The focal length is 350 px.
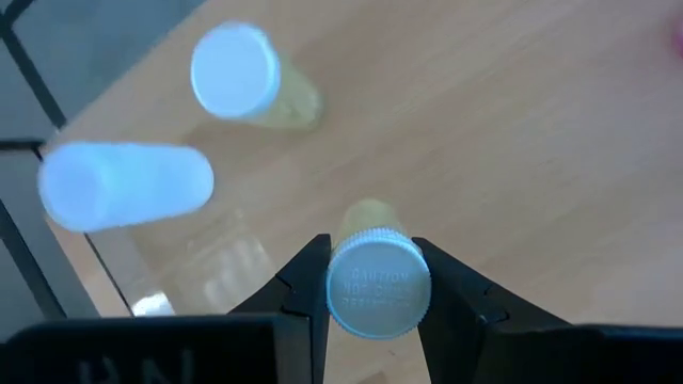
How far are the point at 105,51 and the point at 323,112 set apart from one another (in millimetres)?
1562

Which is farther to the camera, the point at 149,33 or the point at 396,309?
the point at 149,33

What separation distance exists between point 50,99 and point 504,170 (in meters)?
1.82

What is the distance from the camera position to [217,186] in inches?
6.73

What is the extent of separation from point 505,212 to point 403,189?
43 mm

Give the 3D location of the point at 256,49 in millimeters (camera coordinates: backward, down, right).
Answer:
(-99, -42, -25)

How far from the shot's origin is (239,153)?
167 mm

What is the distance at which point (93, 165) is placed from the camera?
114 millimetres

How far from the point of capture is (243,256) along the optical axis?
172mm

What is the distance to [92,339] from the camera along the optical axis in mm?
35

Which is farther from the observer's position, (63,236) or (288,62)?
(63,236)

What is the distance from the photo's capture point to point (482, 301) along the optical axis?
66mm

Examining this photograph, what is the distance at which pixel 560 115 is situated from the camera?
137mm

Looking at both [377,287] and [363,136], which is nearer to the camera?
[377,287]

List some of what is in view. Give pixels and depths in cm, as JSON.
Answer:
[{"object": "pale yellow bottle", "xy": [376, 280], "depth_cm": 8.4}, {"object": "white bottle", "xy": [122, 184], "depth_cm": 11.8}]

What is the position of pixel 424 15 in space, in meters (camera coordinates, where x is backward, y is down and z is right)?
(-0.143, -0.075, 0.033)

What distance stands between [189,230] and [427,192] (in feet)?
0.40

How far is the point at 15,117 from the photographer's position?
144.6 centimetres
